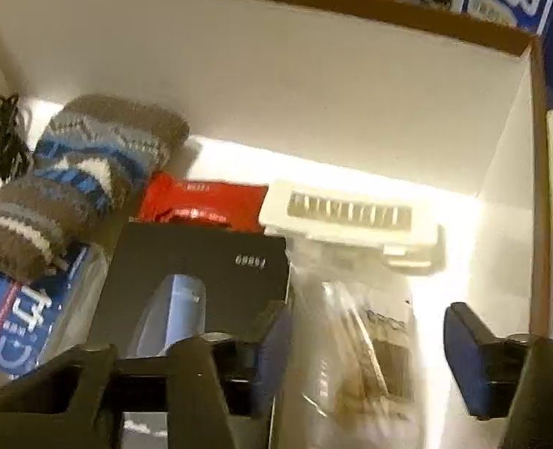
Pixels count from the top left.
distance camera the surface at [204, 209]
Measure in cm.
About 26.7 cm
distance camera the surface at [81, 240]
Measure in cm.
About 25.5 cm
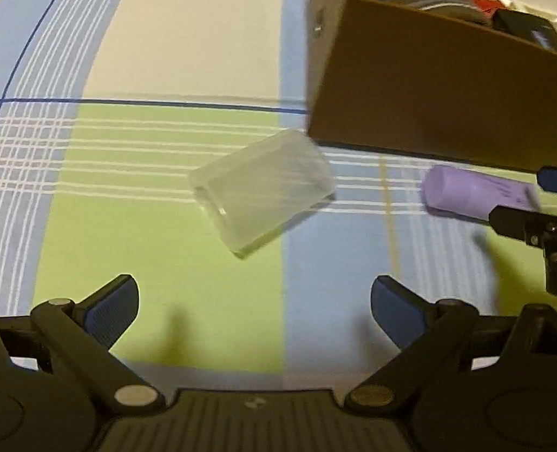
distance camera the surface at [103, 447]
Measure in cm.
About 4.9 cm
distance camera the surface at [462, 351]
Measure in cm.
About 7.7 cm
